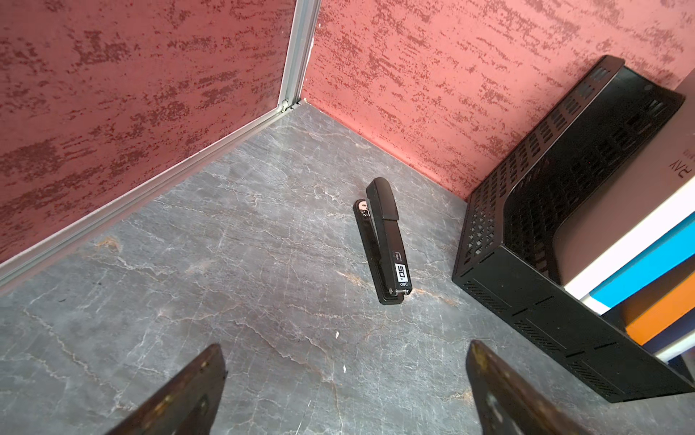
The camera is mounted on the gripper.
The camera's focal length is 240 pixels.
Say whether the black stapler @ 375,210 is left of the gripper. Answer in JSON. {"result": false}
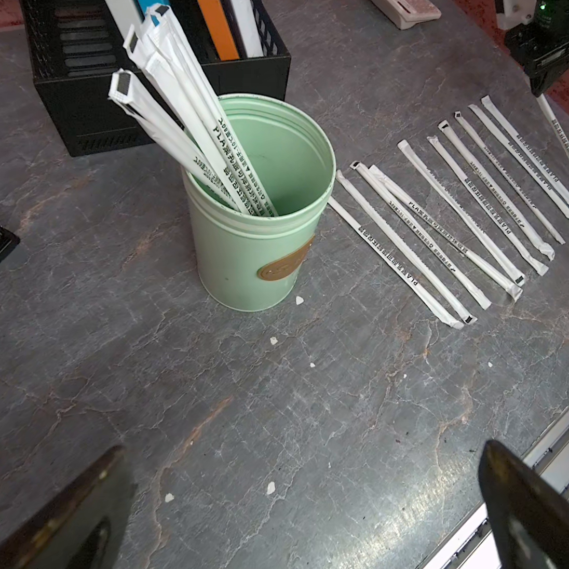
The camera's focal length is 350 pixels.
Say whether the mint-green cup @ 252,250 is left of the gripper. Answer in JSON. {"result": true}
